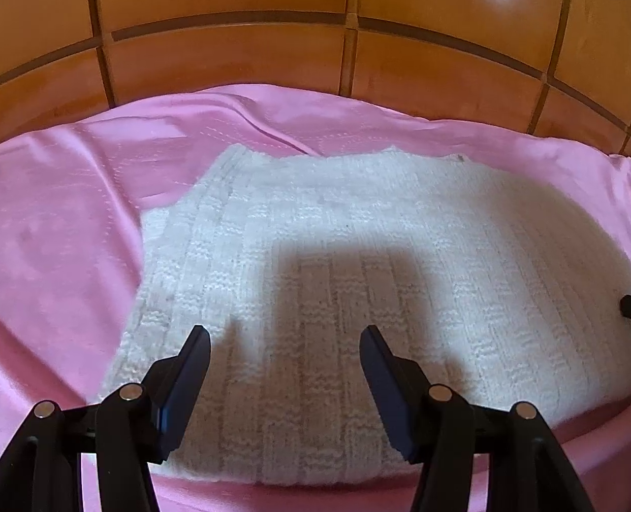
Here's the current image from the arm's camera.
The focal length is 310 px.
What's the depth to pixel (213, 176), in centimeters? 23.0 cm
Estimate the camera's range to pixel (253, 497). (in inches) 4.0 in
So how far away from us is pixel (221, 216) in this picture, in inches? 7.8 in
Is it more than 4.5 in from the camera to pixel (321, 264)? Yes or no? yes
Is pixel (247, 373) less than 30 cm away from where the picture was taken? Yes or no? yes
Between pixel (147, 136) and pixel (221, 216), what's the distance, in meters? 0.223 m
